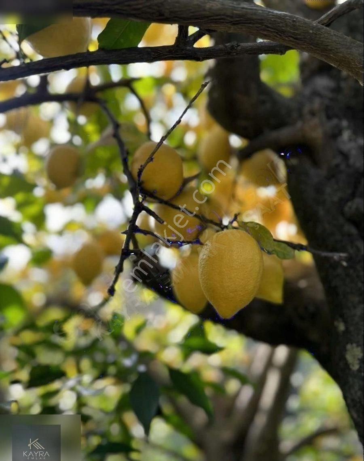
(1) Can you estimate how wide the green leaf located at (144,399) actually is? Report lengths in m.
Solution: I'd put it at 0.039m.
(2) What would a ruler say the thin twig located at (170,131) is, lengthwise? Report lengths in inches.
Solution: Estimated 5.0in.
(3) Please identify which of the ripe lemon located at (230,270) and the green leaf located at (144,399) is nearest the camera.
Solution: The ripe lemon, I think.
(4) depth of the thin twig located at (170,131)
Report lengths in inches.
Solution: Somewhere near 31.5in.
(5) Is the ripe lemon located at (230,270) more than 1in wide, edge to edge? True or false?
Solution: true
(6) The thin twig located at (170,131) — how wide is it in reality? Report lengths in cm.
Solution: 0.4cm, roughly.
